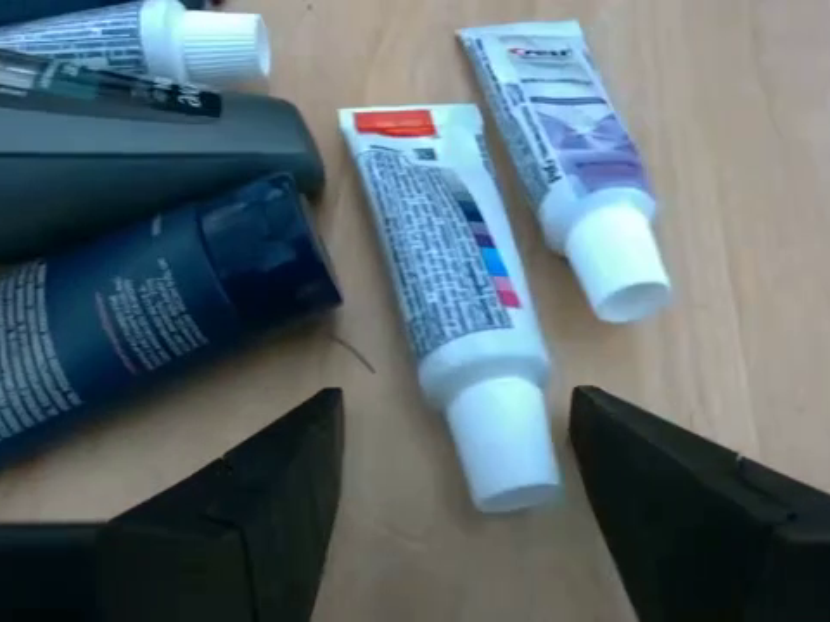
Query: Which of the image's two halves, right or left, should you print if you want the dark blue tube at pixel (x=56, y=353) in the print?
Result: Left
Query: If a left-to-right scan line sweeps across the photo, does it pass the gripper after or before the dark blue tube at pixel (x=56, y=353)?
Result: After
